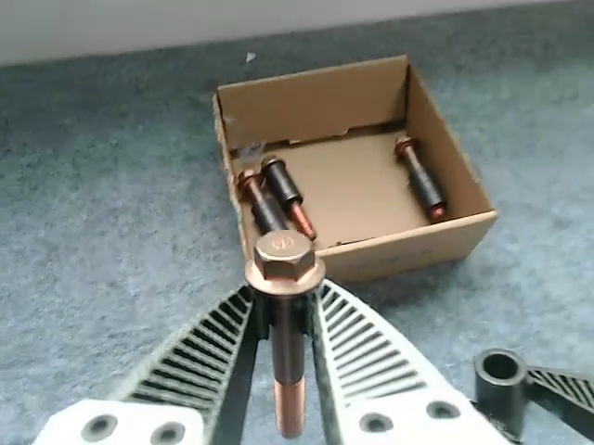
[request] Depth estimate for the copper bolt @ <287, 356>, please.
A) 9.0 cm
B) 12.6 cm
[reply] B)
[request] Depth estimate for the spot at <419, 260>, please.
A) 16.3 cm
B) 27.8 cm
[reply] B)
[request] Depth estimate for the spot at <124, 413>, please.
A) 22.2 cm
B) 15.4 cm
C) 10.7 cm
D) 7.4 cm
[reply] D)
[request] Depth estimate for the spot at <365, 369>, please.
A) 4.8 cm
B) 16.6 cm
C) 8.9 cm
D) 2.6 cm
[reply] C)
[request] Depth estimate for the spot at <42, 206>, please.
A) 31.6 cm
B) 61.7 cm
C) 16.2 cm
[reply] A)
